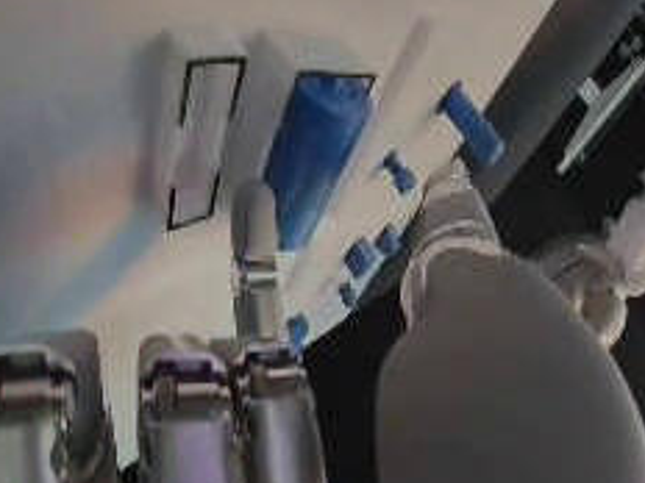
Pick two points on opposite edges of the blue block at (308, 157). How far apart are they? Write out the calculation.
Physical span ~ 2.7 cm
Endpoints: (272, 144), (343, 170)
Span in the image = sqrt((343 - 272)**2 + (170 - 144)**2) = 76 px
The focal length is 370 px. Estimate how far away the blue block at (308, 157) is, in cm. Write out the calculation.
Distance = focal length * physical span / span in the image = 370 * 2.7 / 76 = 13.1 cm
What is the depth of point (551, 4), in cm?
23.3
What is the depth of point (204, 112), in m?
0.10
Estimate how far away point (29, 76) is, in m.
0.07
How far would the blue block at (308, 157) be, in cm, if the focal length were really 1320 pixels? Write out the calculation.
Distance = focal length * physical span / span in the image = 1320 * 2.7 / 76 = 46.9 cm
